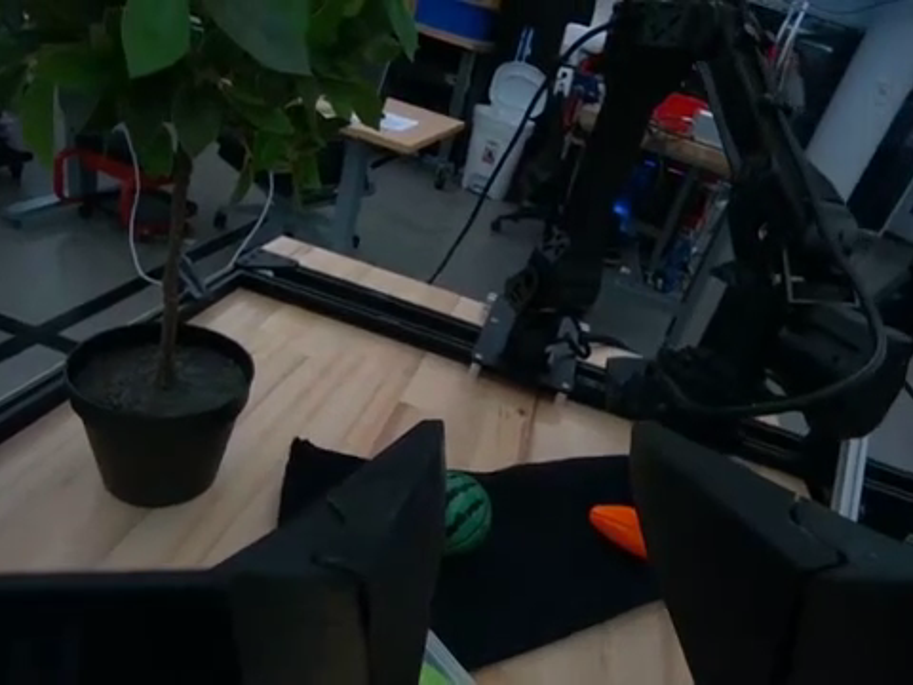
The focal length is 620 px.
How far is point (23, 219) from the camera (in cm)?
262.3
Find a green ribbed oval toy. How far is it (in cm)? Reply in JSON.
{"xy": [468, 505], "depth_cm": 45.7}
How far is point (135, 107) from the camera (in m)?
0.26
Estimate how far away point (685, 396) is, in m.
0.47
